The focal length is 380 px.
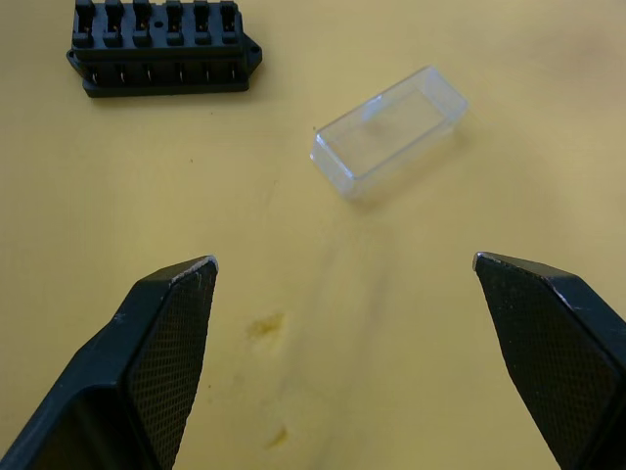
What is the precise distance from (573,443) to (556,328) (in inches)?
0.76

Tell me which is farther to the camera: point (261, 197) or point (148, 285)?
point (261, 197)

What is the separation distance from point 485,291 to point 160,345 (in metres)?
0.079

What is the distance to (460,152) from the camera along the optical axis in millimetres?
224

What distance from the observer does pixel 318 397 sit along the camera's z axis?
16.7 cm

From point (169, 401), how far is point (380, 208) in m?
0.155

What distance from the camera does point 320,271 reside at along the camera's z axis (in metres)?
0.188

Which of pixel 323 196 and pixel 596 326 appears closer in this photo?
pixel 596 326

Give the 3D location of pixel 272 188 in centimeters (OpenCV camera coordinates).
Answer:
(-2.3, -2.3, 19.9)

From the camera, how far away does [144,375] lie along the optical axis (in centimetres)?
6.0

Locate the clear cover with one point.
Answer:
(387, 131)

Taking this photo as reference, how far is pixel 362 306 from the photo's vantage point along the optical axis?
7.22 inches

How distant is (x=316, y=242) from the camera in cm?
19.2

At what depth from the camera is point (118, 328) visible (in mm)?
63

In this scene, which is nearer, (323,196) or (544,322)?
(544,322)

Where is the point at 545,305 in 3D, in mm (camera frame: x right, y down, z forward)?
(44, 14, 73)

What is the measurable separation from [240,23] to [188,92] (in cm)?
4.9

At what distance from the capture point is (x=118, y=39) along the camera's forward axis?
198mm
